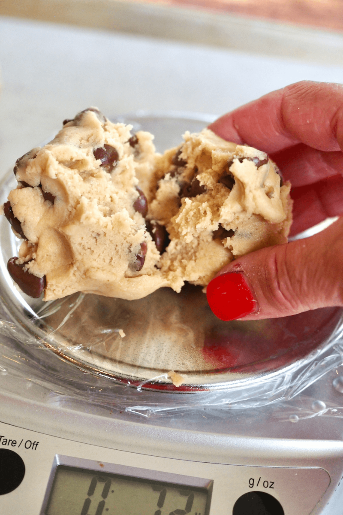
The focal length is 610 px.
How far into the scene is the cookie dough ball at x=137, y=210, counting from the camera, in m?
0.187 meters from the camera.
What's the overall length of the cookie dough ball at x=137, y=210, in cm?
It's about 8.2 centimeters long.
